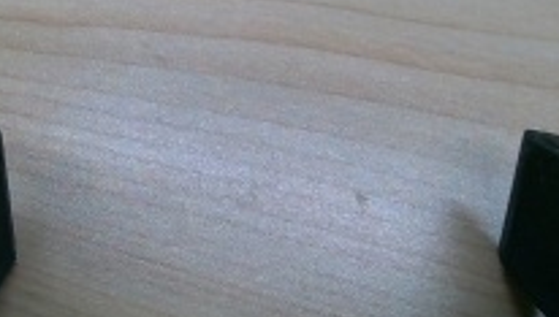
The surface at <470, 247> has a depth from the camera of 4.2 inches.
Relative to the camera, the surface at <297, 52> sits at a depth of 4.7 inches.
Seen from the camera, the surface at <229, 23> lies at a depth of 4.7 inches.
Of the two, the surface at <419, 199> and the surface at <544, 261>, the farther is the surface at <419, 199>.
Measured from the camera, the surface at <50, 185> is 4.0 inches away.
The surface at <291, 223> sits 4.1 inches from the camera.
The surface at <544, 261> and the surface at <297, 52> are 2.3 inches apart.
